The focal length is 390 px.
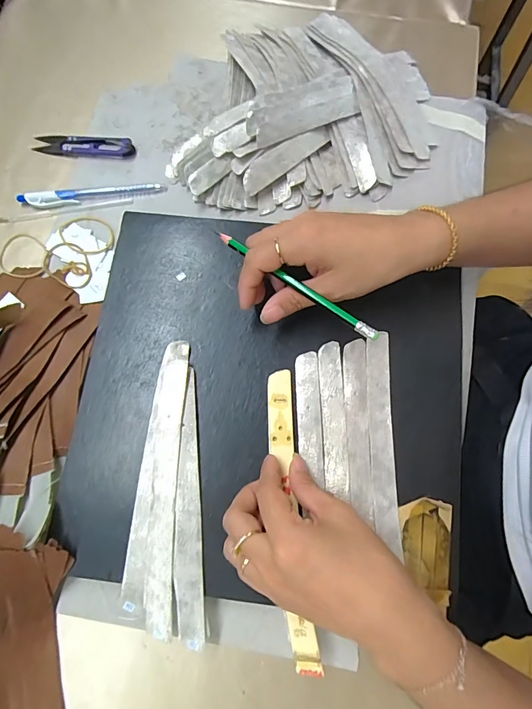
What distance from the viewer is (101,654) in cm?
29.0

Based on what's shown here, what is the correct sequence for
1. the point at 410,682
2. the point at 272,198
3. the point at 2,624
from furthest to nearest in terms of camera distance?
the point at 272,198
the point at 2,624
the point at 410,682

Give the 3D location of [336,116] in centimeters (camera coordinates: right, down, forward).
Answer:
(6.7, -22.8, 37.5)

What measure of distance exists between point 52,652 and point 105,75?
53.0cm

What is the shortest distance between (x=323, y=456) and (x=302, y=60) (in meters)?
0.382

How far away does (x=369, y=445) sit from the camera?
1.002 feet

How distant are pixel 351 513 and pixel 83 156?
40.3cm

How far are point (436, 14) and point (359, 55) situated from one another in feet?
0.485

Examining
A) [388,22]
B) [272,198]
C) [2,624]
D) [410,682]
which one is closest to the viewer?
[410,682]

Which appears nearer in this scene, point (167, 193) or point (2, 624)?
point (2, 624)

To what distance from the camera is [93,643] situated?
0.959 feet

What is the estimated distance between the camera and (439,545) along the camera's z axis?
29.2 cm

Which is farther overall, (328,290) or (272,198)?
(272,198)

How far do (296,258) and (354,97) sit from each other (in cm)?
21.7

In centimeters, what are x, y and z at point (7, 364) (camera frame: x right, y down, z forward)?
(-20.8, 0.8, 31.4)

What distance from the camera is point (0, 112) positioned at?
0.392 m

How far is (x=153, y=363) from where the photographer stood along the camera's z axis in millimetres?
320

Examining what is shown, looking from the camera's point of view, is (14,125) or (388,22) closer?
(14,125)

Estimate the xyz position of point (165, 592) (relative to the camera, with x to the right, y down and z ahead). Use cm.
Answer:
(-7.2, 17.1, 28.0)

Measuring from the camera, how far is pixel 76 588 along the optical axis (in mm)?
304

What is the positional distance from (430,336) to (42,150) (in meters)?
0.412

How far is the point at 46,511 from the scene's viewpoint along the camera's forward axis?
283mm

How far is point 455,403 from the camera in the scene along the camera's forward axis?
323mm
